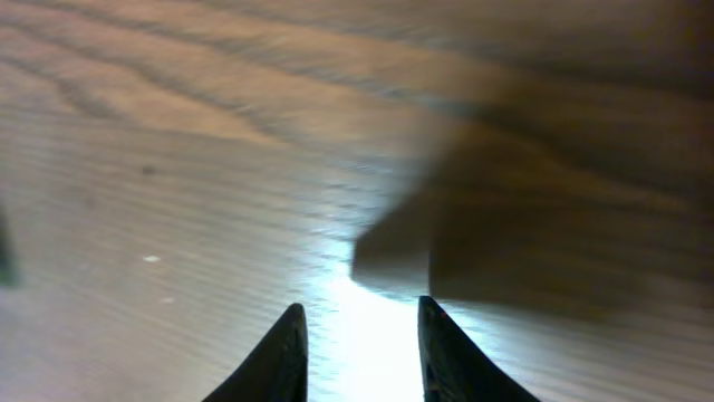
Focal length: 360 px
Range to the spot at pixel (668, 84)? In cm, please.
7.6 centimeters
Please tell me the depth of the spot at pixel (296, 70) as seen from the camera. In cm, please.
10.6 centimeters
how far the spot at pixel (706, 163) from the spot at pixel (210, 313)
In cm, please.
15.2 centimeters
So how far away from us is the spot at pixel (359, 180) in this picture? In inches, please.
4.1 inches
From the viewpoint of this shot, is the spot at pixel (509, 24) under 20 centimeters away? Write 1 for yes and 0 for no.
1
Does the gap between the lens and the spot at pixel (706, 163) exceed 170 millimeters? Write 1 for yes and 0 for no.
0
